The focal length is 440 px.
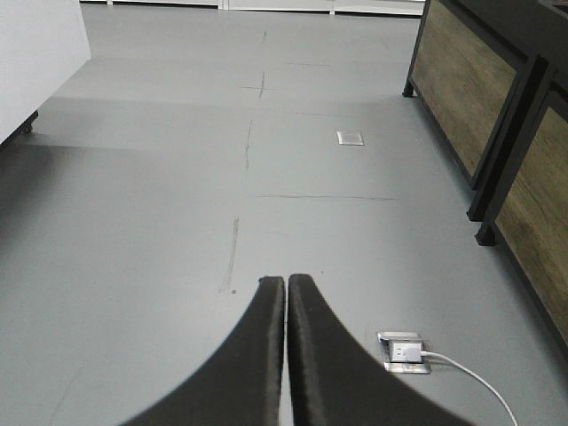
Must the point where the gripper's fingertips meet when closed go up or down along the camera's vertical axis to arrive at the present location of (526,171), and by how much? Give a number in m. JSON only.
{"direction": "up", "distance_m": 0.110}

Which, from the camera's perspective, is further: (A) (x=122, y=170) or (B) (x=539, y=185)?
(A) (x=122, y=170)

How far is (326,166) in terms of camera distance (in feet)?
6.153

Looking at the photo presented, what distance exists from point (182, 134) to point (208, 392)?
204.2cm

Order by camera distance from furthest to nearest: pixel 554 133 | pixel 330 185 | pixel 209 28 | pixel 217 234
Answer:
pixel 209 28
pixel 330 185
pixel 217 234
pixel 554 133

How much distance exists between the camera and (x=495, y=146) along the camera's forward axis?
57.49 inches

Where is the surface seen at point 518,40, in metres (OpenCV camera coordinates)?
(0.685, -0.467, 1.297)

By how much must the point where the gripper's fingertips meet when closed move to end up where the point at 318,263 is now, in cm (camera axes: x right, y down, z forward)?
(11.0, 17.4, 129.4)

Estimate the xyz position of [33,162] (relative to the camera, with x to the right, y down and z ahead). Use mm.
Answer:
(-1012, -150, 1793)

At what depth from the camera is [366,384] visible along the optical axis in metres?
0.069

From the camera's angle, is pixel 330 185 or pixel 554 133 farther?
pixel 330 185

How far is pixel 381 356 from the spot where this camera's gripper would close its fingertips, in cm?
113.5

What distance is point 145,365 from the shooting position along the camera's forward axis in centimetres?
110.9

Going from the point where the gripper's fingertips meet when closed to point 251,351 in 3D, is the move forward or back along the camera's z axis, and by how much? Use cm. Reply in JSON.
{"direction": "back", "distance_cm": 4.0}

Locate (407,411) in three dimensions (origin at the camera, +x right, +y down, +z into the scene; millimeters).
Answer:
(17, 29, 61)

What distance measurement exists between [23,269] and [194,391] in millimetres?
1494

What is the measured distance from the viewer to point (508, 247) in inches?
52.85

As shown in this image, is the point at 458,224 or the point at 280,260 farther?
the point at 458,224

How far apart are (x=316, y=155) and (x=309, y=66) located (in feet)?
3.521

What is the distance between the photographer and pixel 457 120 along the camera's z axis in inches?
70.14

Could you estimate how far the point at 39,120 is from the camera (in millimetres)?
2074

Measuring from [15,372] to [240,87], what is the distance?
180.2 cm

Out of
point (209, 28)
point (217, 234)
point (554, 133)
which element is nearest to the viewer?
point (554, 133)

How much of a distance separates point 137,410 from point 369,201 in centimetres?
106.0

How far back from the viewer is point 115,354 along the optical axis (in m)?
1.127

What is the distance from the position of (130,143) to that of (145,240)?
2.150ft

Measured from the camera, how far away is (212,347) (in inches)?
45.57
